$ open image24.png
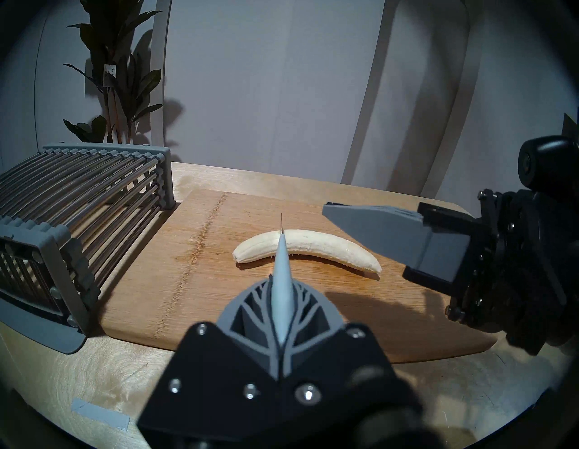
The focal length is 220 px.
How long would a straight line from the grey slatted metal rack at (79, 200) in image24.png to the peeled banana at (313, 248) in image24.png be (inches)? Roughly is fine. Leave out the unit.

9

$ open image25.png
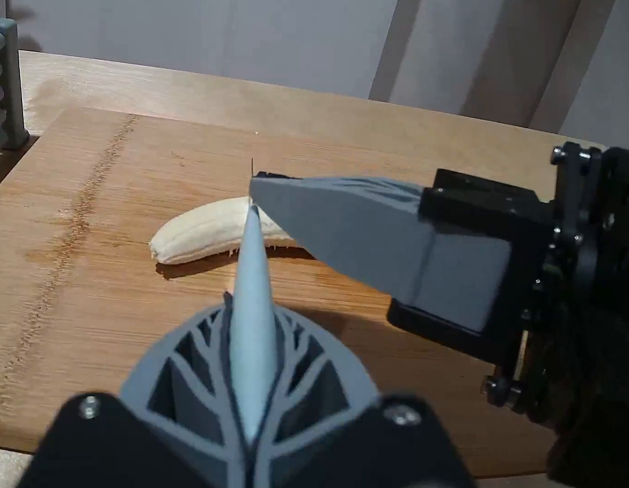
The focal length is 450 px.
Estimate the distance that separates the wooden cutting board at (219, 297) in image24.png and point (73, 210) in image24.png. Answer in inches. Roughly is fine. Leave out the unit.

5

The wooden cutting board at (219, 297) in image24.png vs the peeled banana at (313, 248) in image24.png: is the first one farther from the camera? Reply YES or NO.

NO

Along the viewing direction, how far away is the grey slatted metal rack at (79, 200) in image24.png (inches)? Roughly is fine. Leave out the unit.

6

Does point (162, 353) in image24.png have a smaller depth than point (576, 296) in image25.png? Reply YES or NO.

NO

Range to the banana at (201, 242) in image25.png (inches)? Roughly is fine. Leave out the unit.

8

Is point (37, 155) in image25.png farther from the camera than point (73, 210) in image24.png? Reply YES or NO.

YES

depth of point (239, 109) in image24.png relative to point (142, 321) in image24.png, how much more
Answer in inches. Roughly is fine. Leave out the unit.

51

